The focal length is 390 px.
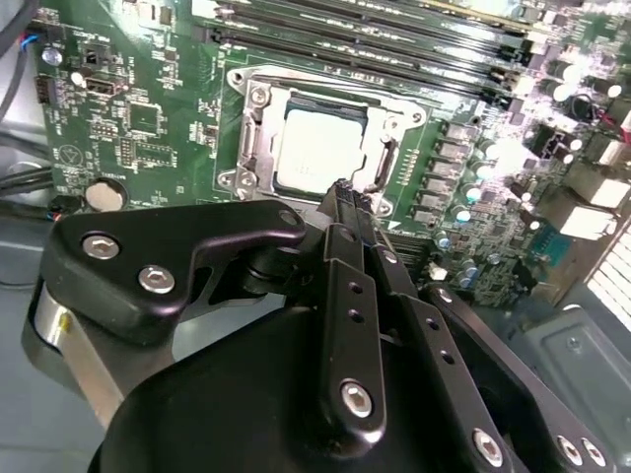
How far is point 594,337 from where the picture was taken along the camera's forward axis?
0.200 meters

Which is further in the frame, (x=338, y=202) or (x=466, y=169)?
(x=466, y=169)

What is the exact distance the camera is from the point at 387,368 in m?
0.082

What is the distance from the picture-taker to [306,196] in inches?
8.75

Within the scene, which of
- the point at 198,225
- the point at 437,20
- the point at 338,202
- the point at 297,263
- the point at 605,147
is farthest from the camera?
the point at 605,147

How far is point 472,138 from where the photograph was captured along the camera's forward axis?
8.31 inches

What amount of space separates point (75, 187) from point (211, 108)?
95 millimetres

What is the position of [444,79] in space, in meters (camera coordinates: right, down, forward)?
(0.065, -0.077, 0.193)

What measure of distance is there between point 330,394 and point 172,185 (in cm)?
19.0

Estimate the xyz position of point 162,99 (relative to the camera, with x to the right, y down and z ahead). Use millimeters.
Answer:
(-77, -69, 197)

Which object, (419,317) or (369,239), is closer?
(419,317)

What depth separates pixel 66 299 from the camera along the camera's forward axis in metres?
0.069

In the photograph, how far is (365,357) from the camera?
71mm

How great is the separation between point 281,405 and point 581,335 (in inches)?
7.99

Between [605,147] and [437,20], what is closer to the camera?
[437,20]

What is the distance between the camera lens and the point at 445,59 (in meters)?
0.188

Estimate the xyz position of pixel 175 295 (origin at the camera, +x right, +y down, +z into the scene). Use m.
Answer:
(-0.025, 0.011, 0.070)

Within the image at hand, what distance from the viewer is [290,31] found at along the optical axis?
0.180 metres

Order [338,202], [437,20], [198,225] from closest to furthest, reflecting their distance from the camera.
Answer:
[198,225] → [338,202] → [437,20]

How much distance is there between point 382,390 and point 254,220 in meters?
0.054

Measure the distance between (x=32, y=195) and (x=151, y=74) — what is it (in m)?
0.121

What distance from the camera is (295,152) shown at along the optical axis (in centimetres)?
20.5
